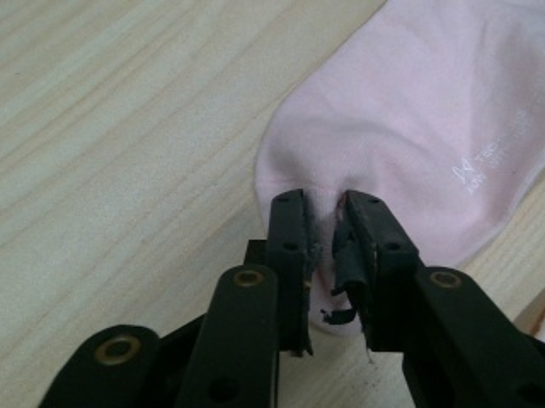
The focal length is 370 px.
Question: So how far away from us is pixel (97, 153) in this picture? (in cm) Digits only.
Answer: 11.7

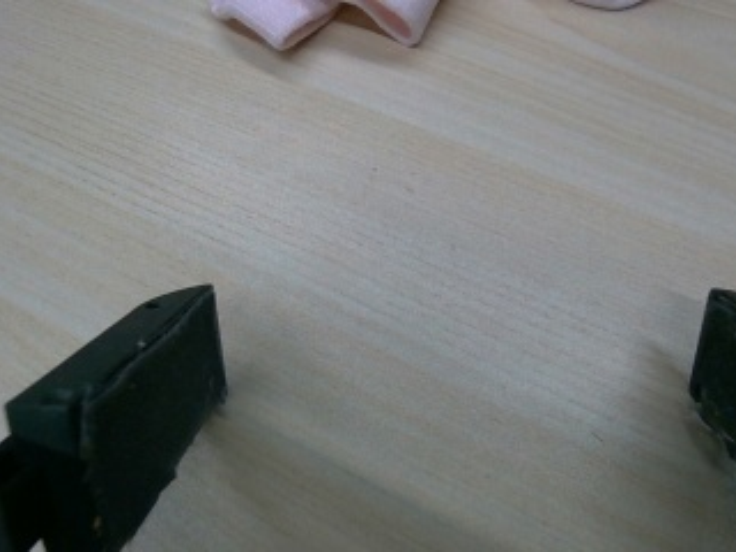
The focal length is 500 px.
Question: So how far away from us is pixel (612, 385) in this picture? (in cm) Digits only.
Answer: 9.7

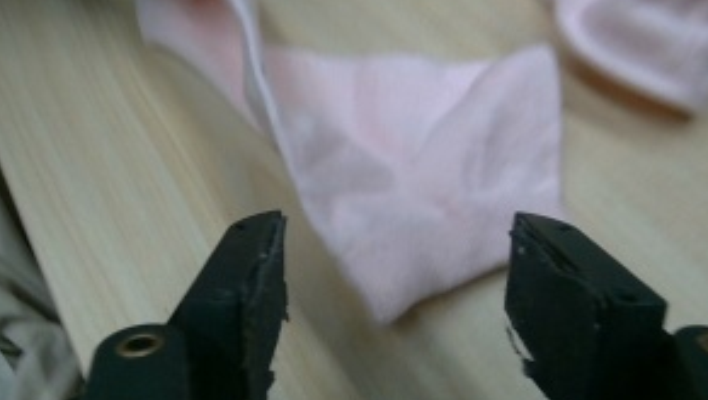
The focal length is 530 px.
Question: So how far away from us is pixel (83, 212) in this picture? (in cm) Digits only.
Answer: 15.4

